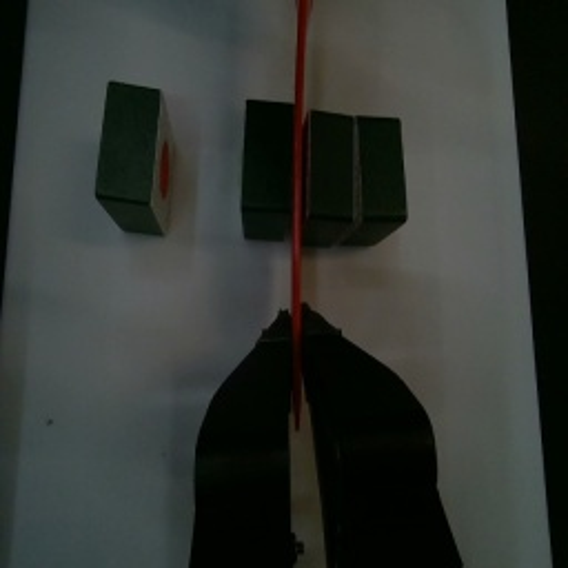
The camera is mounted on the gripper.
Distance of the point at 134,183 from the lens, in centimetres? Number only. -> 11.8
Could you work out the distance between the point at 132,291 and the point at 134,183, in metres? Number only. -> 0.044
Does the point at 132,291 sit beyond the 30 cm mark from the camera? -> Nope
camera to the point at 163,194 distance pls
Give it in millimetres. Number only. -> 138
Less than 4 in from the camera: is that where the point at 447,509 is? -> Nope
